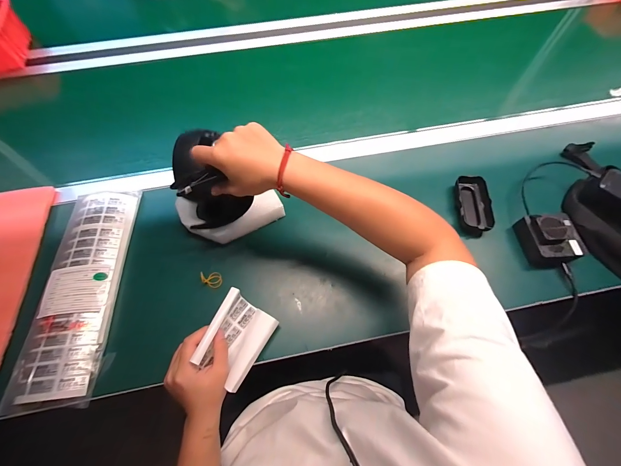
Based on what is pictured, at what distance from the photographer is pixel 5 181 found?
0.964m

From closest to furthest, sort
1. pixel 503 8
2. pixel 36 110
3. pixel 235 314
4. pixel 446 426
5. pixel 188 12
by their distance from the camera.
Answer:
1. pixel 446 426
2. pixel 235 314
3. pixel 503 8
4. pixel 36 110
5. pixel 188 12

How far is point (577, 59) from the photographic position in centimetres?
91.2

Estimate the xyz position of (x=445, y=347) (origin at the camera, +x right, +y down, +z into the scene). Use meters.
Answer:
(0.112, 0.095, 0.224)

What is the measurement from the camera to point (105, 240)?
0.457m

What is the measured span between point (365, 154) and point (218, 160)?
1.133ft

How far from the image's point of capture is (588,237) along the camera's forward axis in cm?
44.3

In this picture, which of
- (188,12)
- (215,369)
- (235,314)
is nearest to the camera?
(215,369)

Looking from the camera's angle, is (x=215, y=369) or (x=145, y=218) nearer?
(x=215, y=369)

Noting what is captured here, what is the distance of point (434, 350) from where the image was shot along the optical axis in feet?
0.754

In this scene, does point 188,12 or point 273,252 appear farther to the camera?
point 188,12

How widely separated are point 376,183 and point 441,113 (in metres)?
0.735

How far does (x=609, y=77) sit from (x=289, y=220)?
115.7cm

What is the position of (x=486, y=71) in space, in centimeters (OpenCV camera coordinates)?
(55.6, -51.1, 85.2)

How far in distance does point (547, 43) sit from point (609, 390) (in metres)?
1.375

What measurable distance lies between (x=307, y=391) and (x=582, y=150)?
2.248 feet

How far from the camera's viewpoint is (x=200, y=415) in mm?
343

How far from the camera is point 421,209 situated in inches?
12.32

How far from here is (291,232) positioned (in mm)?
485

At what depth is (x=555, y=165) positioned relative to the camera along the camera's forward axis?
0.499 m

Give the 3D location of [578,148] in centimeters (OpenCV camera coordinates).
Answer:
(52.8, -16.6, 53.3)

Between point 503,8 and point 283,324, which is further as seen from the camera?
point 503,8

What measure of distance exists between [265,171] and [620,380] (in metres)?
1.637
